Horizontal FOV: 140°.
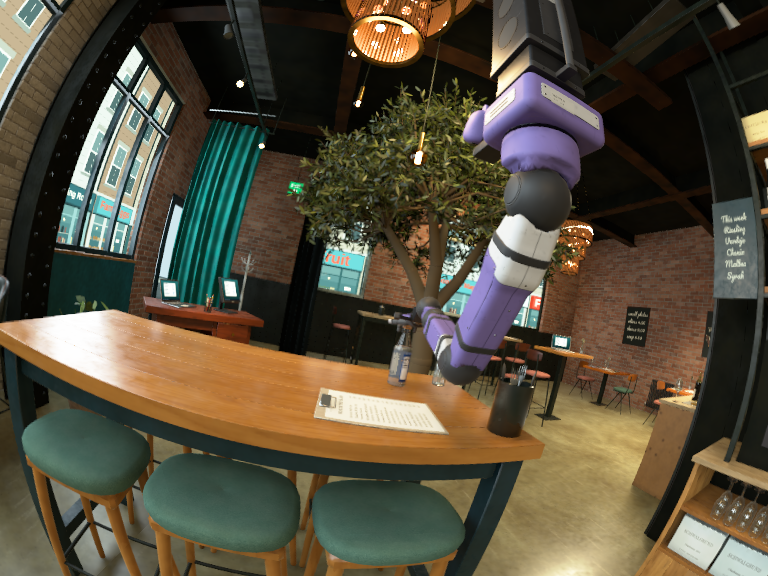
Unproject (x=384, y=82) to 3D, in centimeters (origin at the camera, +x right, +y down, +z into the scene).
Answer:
(0.6, -257.7, 335.9)

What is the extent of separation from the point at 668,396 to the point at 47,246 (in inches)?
349.70

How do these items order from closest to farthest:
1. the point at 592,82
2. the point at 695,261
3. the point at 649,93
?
the point at 649,93 → the point at 592,82 → the point at 695,261

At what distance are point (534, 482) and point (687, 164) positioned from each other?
461.3 centimetres

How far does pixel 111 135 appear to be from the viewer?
211.1cm

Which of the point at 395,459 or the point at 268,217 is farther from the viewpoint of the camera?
the point at 268,217

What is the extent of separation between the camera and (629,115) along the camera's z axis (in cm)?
250.9

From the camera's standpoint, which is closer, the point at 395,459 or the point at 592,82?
the point at 395,459

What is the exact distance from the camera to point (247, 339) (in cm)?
299.7

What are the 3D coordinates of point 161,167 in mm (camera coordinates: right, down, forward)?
(-3033, -1643, 3311)

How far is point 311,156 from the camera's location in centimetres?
611.4

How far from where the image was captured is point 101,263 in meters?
2.48

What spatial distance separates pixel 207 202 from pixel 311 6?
2781 millimetres

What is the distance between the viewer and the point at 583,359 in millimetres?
6980

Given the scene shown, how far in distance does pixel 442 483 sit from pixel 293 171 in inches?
243.19

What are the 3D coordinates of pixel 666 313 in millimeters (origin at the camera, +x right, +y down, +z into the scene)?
(5996, 541, 4745)

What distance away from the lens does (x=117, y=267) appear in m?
2.82

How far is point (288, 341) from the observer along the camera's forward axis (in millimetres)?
4976

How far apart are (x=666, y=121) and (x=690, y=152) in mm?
803

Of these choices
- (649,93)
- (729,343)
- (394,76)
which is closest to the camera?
(729,343)

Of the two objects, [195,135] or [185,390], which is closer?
[185,390]

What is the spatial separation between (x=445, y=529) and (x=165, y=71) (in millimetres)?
4704

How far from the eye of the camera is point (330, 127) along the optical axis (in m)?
4.45
